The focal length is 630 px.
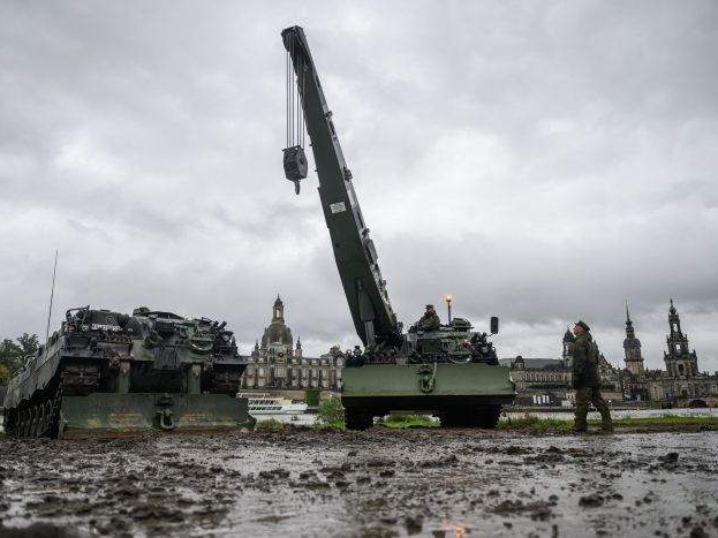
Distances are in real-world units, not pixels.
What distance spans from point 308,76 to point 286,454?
359 inches

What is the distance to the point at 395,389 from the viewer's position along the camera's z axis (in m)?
13.5

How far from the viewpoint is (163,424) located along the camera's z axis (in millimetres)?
12323

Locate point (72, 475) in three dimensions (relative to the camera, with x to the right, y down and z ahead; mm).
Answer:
(-2441, 1755, 5324)

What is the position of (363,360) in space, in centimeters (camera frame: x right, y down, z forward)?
(10, 206, 1430)

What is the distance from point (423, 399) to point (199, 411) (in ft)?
15.4

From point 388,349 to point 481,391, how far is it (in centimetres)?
240

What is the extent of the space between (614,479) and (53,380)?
38.6 ft

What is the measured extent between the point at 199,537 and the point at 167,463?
346 cm

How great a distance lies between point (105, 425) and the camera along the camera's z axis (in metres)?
11.7

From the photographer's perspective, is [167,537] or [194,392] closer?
[167,537]

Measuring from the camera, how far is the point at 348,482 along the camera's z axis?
184 inches

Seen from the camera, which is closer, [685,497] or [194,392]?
[685,497]

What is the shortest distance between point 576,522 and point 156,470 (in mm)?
3744

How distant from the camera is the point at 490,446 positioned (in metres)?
8.20

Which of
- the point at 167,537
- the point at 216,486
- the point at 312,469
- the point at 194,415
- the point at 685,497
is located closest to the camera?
the point at 167,537

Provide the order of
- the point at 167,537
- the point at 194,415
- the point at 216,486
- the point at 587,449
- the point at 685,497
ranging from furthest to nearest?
the point at 194,415
the point at 587,449
the point at 216,486
the point at 685,497
the point at 167,537

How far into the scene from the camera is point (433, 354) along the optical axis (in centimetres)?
1436

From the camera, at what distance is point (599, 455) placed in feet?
21.6

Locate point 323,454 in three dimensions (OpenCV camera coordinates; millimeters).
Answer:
(-420, 2173, 7402)

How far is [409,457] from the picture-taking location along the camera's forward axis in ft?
21.6

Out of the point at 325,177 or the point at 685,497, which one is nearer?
the point at 685,497

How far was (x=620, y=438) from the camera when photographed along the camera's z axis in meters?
9.80
